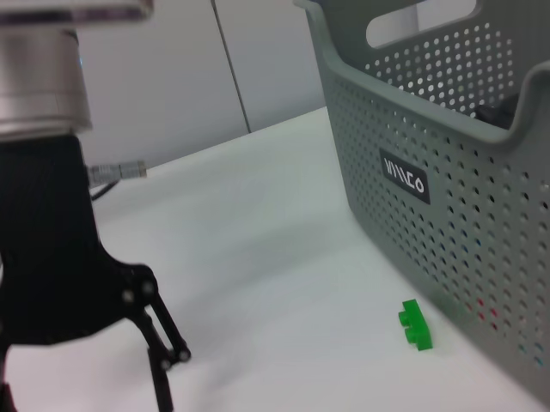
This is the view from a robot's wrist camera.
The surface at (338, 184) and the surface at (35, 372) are 31.8 centimeters apart.
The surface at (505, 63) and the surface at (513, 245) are 32.0 centimeters apart.
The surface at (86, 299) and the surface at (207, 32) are 46.6 centimeters apart.
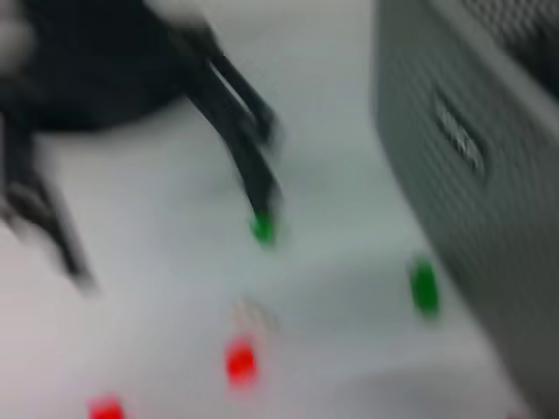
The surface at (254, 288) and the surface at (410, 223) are 11.6 centimeters apart.
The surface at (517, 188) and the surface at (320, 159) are 19.3 centimeters apart.
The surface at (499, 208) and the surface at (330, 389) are 13.7 centimeters apart.
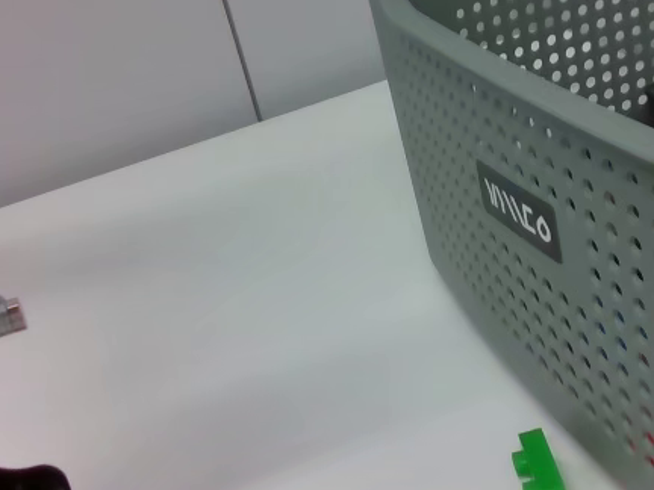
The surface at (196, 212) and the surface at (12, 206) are 15.7 centimeters apart.
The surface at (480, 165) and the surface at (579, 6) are 19.2 centimeters apart.
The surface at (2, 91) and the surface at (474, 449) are 45.7 centimeters apart.
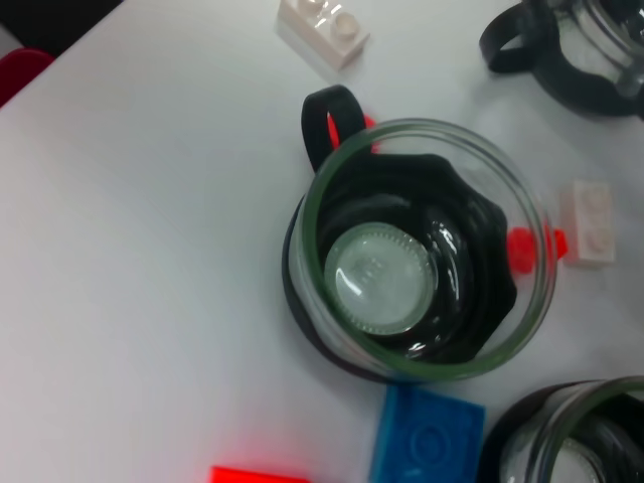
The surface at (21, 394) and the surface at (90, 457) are 2.7 centimeters apart.
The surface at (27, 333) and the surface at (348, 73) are 14.2 centimeters apart.
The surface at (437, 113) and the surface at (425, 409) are 11.2 centimeters apart.
